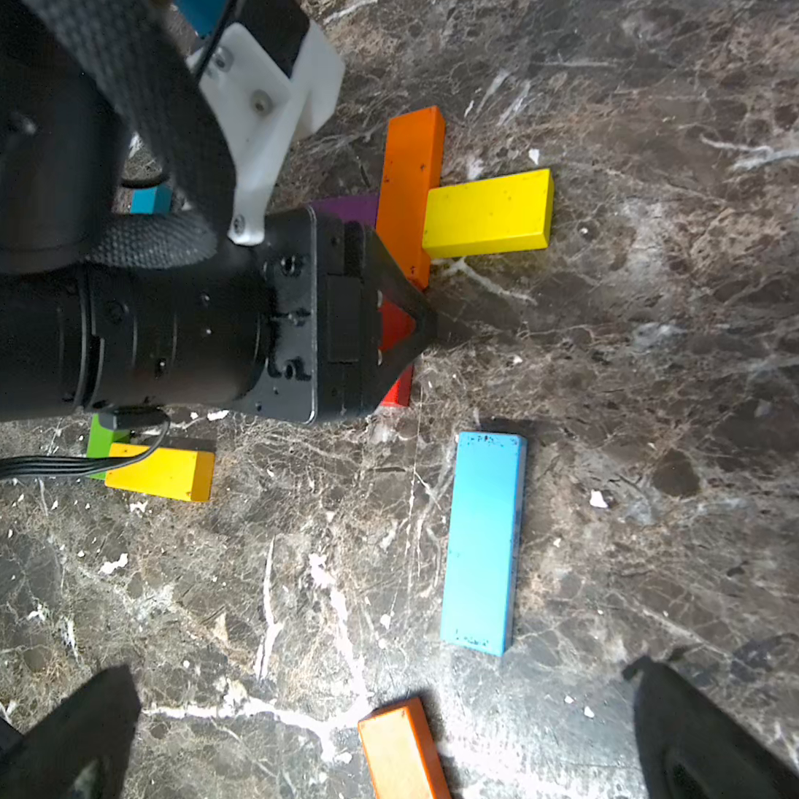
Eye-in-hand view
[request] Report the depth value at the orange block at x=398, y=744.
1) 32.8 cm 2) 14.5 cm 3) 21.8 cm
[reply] 3
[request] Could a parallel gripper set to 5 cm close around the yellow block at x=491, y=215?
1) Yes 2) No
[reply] 1
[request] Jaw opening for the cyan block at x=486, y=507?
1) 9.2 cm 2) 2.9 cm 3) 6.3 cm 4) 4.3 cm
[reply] 2
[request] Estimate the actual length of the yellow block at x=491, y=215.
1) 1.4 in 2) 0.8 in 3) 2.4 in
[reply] 3
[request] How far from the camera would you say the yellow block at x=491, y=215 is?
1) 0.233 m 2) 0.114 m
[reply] 1
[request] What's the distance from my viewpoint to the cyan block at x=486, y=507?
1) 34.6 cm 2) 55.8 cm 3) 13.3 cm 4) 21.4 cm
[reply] 4
